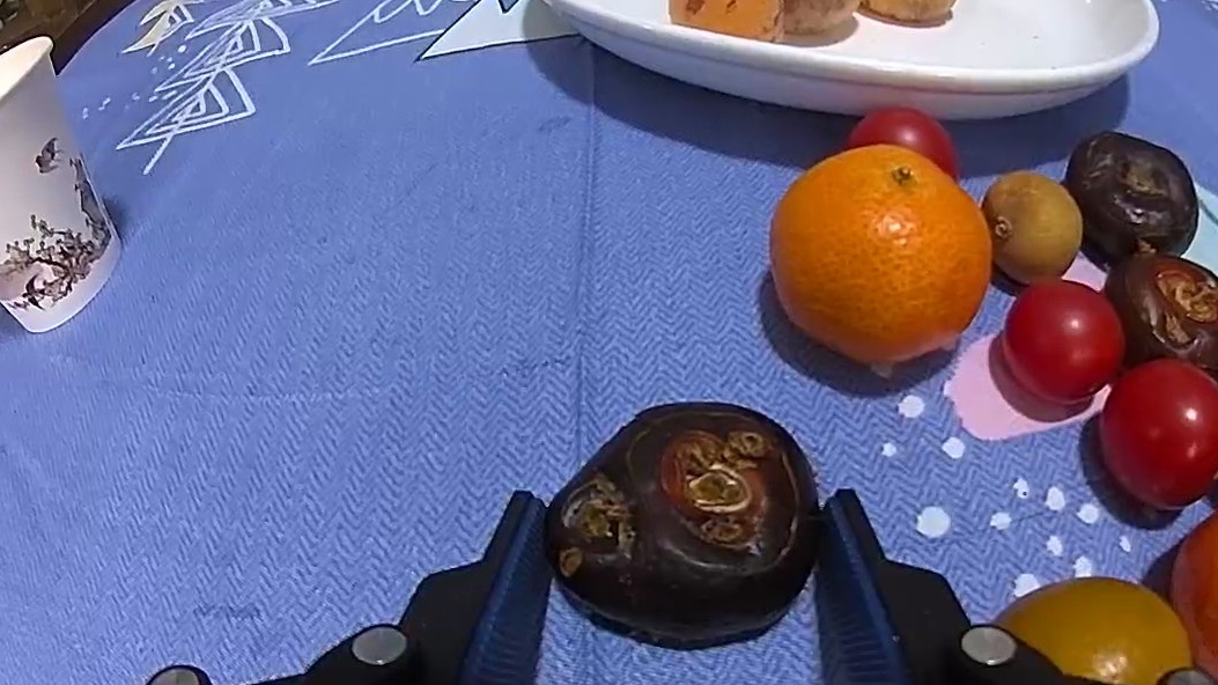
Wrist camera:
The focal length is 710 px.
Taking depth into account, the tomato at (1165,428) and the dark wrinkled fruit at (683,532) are 93 millimetres apart.
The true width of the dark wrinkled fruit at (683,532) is 42 millimetres.
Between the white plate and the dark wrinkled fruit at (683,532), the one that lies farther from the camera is the white plate.
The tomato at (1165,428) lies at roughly 113 millimetres from the camera.
